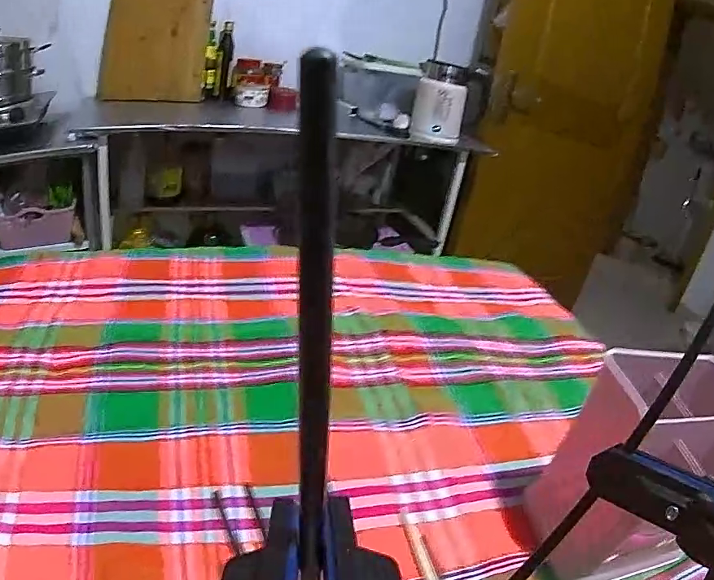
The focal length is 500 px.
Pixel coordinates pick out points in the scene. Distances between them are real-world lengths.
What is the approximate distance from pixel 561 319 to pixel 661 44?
1.781 metres

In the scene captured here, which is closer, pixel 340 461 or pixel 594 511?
pixel 594 511

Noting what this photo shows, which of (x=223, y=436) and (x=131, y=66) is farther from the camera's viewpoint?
(x=131, y=66)

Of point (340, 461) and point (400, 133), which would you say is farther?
point (400, 133)

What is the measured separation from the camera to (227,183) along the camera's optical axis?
1544 millimetres

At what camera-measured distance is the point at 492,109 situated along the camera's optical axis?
1.496 meters

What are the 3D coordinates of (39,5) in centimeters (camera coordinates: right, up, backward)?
(-90.2, 92.7, -111.8)

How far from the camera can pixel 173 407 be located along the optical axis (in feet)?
1.153

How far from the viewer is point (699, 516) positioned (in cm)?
11.7

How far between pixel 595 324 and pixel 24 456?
2398mm

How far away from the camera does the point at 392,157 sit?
67.35 inches

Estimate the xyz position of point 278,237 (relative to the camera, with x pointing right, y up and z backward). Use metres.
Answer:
(-0.241, 0.169, -1.557)

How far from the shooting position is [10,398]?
319 millimetres

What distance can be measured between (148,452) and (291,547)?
0.265m

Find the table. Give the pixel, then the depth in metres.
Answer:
(152, 408), 0.345 metres

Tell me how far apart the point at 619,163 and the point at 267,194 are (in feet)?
4.679

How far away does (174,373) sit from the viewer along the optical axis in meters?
0.385

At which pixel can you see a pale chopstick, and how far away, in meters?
(425, 560), 0.288 meters

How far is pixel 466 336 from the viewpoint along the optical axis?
20.25 inches

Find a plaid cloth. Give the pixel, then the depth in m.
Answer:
[54, 491], 0.264 m
